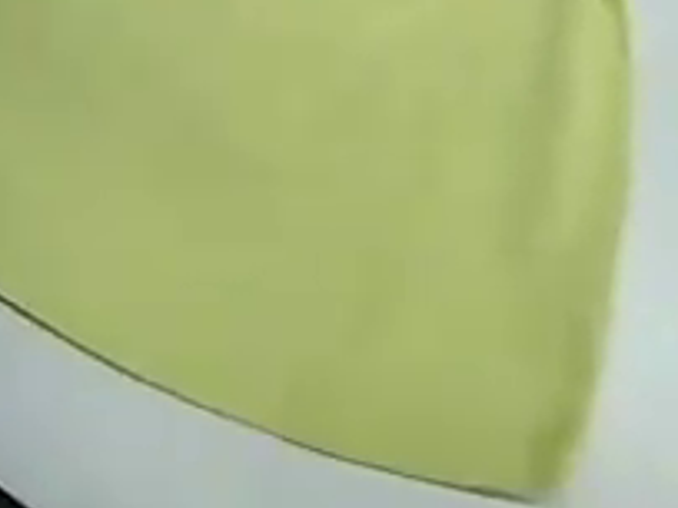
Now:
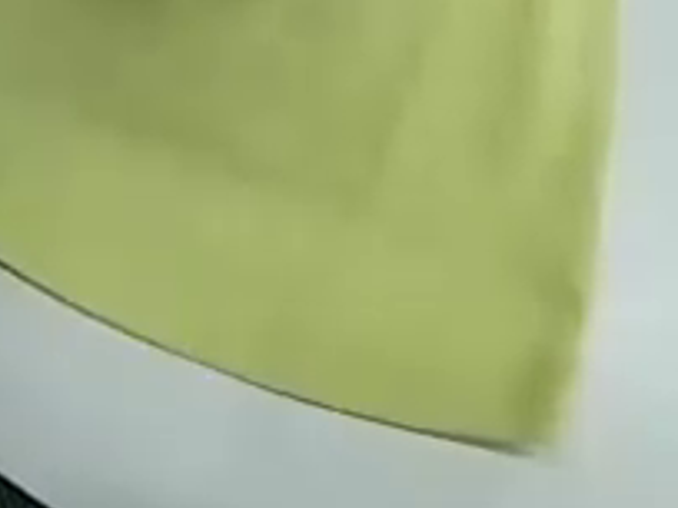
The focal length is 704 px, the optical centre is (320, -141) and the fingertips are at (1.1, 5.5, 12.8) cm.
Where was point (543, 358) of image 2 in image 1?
[558, 417]
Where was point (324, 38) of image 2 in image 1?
[348, 109]
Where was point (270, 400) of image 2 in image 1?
[293, 452]
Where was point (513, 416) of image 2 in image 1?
[528, 470]
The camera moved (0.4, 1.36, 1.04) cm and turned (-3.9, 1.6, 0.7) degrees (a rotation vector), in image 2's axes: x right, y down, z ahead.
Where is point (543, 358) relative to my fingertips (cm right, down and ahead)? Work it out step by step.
Match in image 1: (558, 417)
Lens distortion: too large to triangulate
Estimated depth ≈ 14.6 cm
Right of the camera ≈ 5.9 cm
Down from the camera ≈ 13.3 cm
From the fingertips = (right, down, depth) - fingertips = (5.9, 13.3, 14.6) - (1.1, 5.5, 12.8) = (4.8, 7.8, 1.8) cm
Would closing now pinch that exact spot? no
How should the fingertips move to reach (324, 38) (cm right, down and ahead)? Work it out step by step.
Match in image 1: (348, 109)
Lens distortion: too large to triangulate
Estimated depth ≈ 24.0 cm
Right of the camera = (x - centre x) × depth / focal length = (324 - 320) × 24.0 / 704 = 0.1 cm
Down from the camera = (y - centre y) × depth / focal length = (38 - (-141)) × 24.0 / 704 = 6.1 cm
From the fingertips = (right, down, depth) - fingertips = (0.1, 6.1, 24.0) - (1.1, 5.5, 12.8) = (-1.0, 0.6, 11.2) cm
Would closing now pinch that exact spot? no
